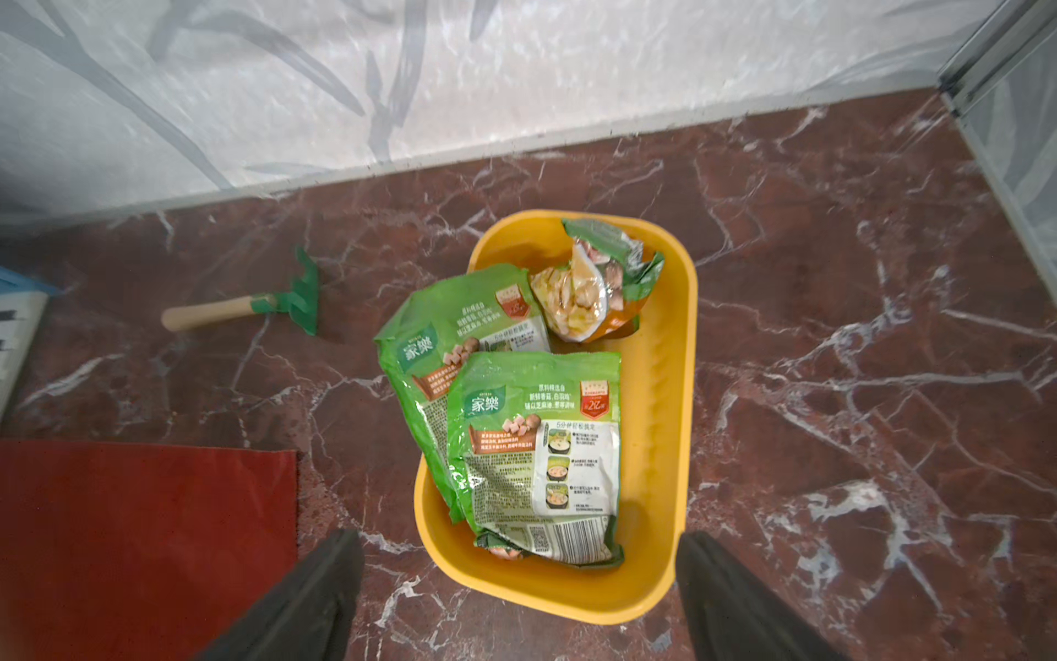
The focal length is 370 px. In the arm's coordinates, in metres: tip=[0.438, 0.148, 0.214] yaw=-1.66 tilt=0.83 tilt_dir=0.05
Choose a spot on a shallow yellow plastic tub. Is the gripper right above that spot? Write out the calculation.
Shallow yellow plastic tub: pixel (589, 595)
Going straight down, the gripper lands at: (556, 506)
Gap right in the picture: about 0.020 m
Gap up in the picture: about -0.044 m
Picture right, in the arm's axes = (cos(yaw), sin(yaw)) = (cos(-1.66), sin(-1.66)) = (-0.089, -0.996)
Picture up, in the arm's axes = (-sin(yaw), cos(yaw)) = (0.996, -0.089)
Move = gap right * picture right + gap up * picture up = 0.020 * (-0.089, -0.996) + (-0.044) * (0.996, -0.089) = (-0.046, -0.016) m
Goal = tip + move = (0.438, 0.148) + (-0.046, -0.016) = (0.392, 0.132) m
Length of the move = sqrt((-0.046)^2 + (-0.016)^2) = 0.049 m
Lined up (within 0.02 m)? 0.049 >= 0.02, so no
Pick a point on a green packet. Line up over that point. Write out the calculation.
Green packet: pixel (534, 407)
Going straight down, the gripper lands at: (556, 506)
Gap right in the picture: about -0.013 m
Gap up in the picture: about 0.061 m
Picture right, in the arm's axes = (cos(yaw), sin(yaw)) = (cos(-1.66), sin(-1.66)) = (-0.089, -0.996)
Picture up, in the arm's axes = (-sin(yaw), cos(yaw)) = (0.996, -0.089)
Move = gap right * picture right + gap up * picture up = -0.013 * (-0.089, -0.996) + 0.061 * (0.996, -0.089) = (0.062, 0.008) m
Goal = tip + move = (0.438, 0.148) + (0.062, 0.008) = (0.500, 0.156) m
Length of the move = sqrt(0.062^2 + 0.008^2) = 0.063 m
Lined up before moving (within 0.02 m)? 0.063 >= 0.02, so no
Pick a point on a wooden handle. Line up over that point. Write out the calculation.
Wooden handle: pixel (185, 318)
Going straight down, the gripper lands at: (556, 506)
Gap right in the picture: about -0.352 m
Gap up in the picture: about 0.148 m
Picture right, in the arm's axes = (cos(yaw), sin(yaw)) = (cos(-1.66), sin(-1.66)) = (-0.089, -0.996)
Picture up, in the arm's axes = (-sin(yaw), cos(yaw)) = (0.996, -0.089)
Move = gap right * picture right + gap up * picture up = -0.352 * (-0.089, -0.996) + 0.148 * (0.996, -0.089) = (0.179, 0.337) m
Goal = tip + move = (0.438, 0.148) + (0.179, 0.337) = (0.617, 0.485) m
Length of the move = sqrt(0.179^2 + 0.337^2) = 0.382 m
Lined up before moving (within 0.02 m)? 0.382 >= 0.02, so no
